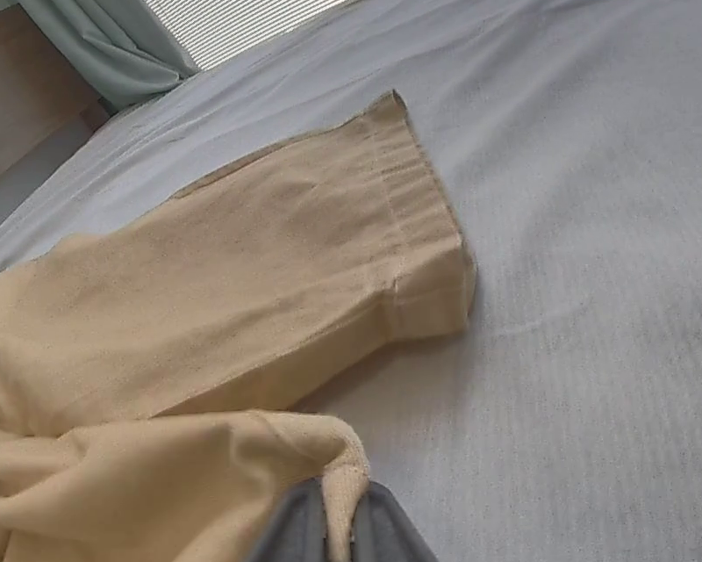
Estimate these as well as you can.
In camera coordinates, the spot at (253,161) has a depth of 33.5 centimeters.
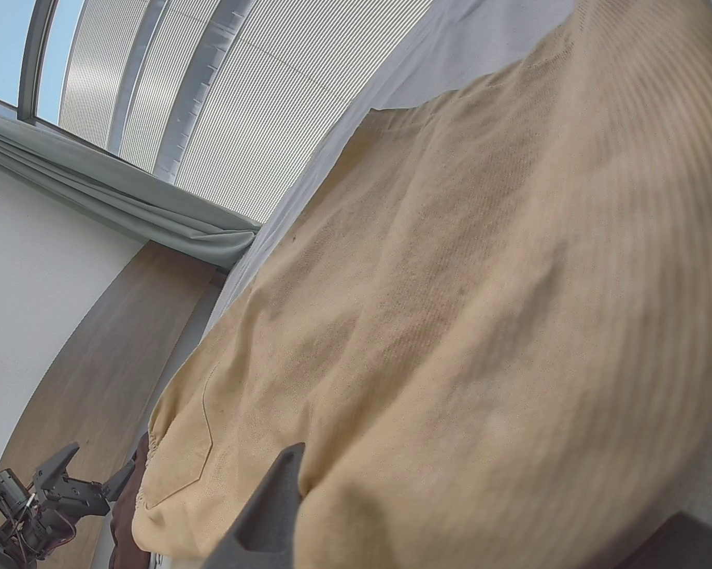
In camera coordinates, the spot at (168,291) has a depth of 101.5 centimeters.
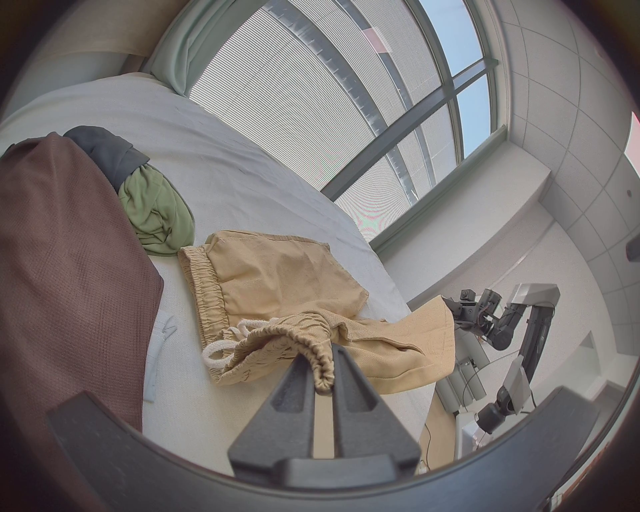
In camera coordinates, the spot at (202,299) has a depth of 16.2 centimeters.
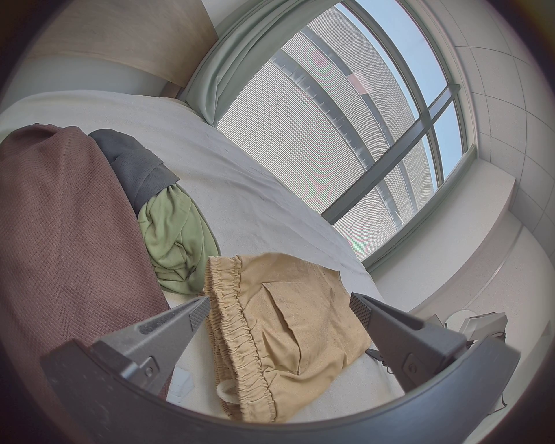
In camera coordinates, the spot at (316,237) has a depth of 67.9 centimeters.
